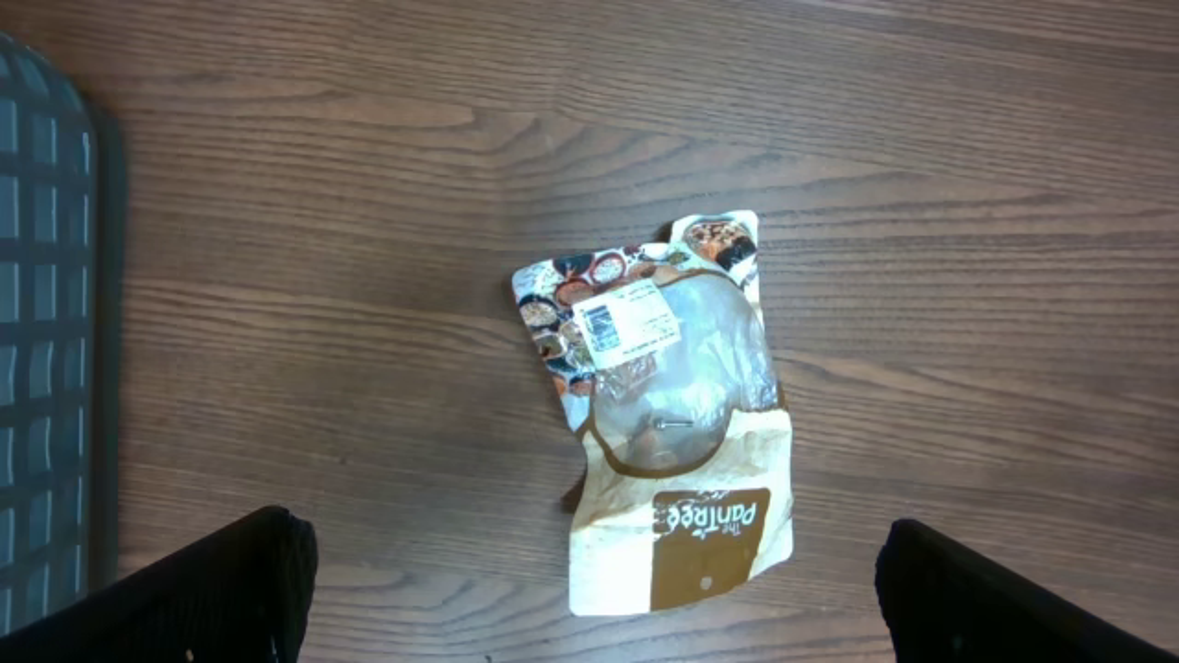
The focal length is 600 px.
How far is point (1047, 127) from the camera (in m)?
0.372
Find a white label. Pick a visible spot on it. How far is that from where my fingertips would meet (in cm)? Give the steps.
Where the fingertips would meet: at (587, 544), depth ≈ 9.5 cm
White label: at (629, 323), depth ≈ 31.7 cm
Forward = object depth - fingertip depth = 31.7 - 9.5 = 22.2 cm
Right of the fingertips ≈ 2.0 cm
Down from the fingertips ≈ -3.9 cm
Distance = √(forward² + right² + down²) = √(22.2² + 2.0² + (-3.9)²) = 22.6 cm
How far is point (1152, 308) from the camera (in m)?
0.382
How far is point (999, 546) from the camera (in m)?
0.387
